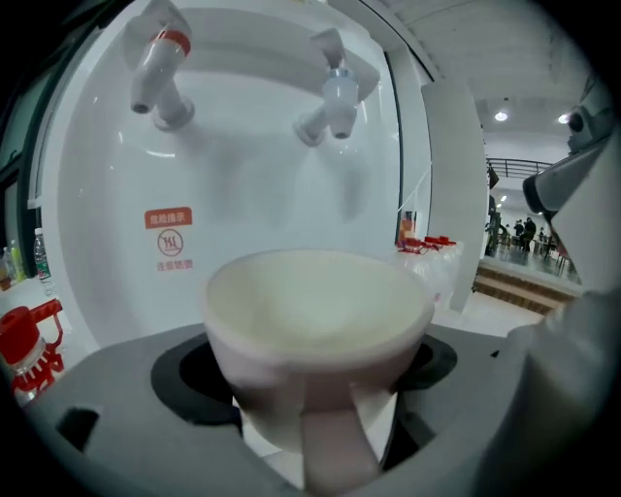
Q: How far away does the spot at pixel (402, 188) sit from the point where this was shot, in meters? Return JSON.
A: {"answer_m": 1.076}
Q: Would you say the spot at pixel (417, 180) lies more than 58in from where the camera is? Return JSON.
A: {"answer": false}
